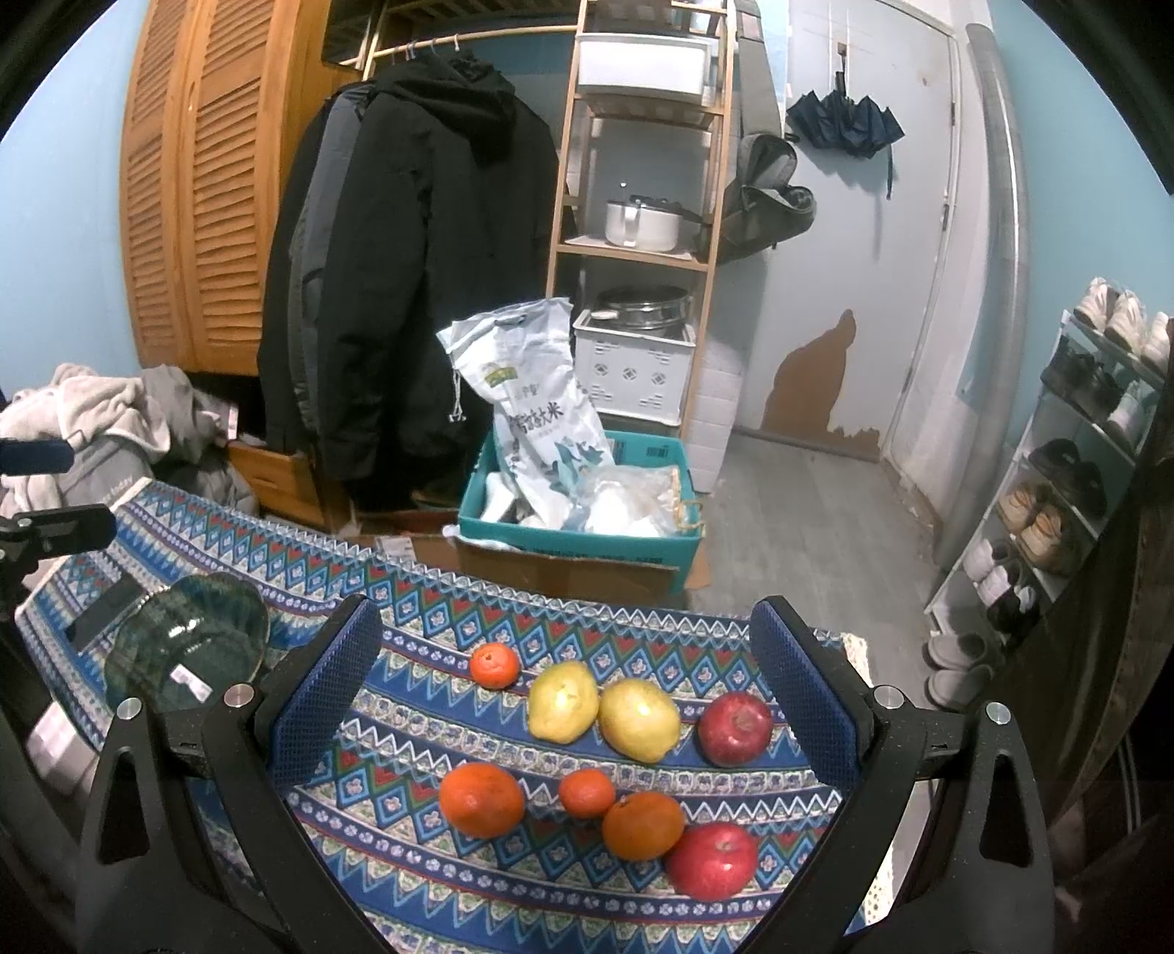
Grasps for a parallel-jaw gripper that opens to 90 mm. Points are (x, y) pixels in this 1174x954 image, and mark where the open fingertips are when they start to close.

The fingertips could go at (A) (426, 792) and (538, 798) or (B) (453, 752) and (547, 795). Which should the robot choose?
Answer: A

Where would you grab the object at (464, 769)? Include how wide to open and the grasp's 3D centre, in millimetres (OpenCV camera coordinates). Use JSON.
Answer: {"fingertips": [[428, 808], [535, 797]], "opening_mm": 86, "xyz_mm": [-68, 259, 283]}

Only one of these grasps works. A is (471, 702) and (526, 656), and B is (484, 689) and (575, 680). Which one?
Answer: A

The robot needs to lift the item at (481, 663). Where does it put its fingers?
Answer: [[453, 686], [534, 660]]

